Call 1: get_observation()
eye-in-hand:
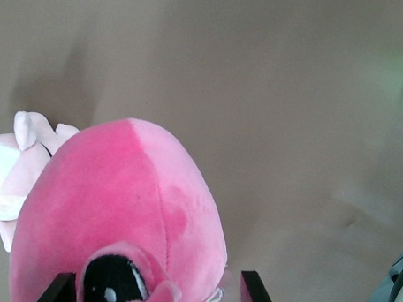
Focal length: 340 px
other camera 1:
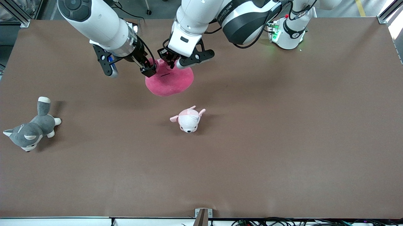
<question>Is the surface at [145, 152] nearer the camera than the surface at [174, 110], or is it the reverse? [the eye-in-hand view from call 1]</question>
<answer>the surface at [145, 152]</answer>
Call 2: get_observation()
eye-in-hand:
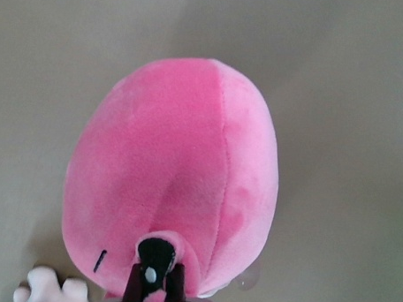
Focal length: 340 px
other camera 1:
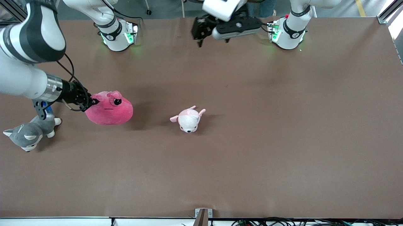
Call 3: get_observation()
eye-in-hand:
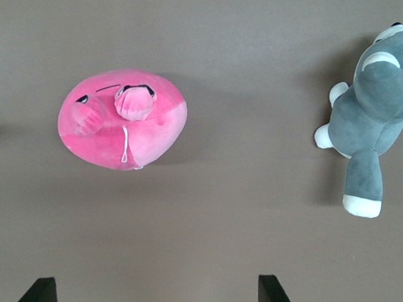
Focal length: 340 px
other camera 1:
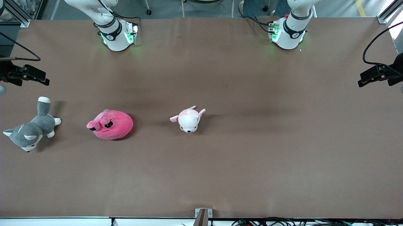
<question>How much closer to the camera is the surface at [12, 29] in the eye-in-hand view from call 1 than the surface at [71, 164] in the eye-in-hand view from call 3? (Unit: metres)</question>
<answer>0.137 m</answer>
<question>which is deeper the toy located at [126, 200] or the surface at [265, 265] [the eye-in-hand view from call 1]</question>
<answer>the surface at [265, 265]</answer>
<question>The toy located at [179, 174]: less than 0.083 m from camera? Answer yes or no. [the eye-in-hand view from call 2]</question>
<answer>no</answer>
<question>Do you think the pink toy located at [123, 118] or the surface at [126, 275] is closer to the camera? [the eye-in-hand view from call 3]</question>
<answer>the pink toy located at [123, 118]</answer>
